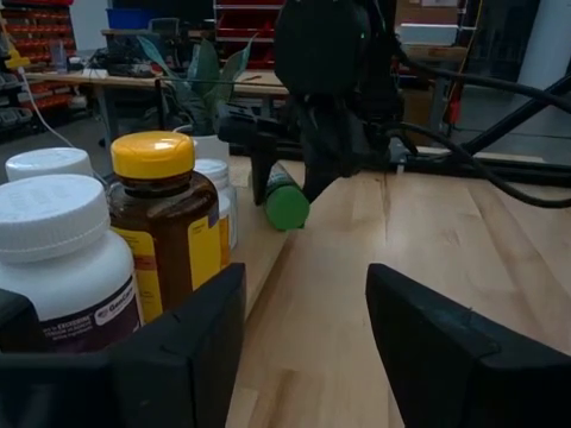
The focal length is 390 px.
width of the yellow cap at (152, 155) in scene (inches) = 1.7
est. distance the small white bottle at (60, 259) to the yellow cap at (152, 155) (inches) = 2.9
nearer to lens (the small white bottle at (60, 259) / the yellow cap at (152, 155)) = small white bottle
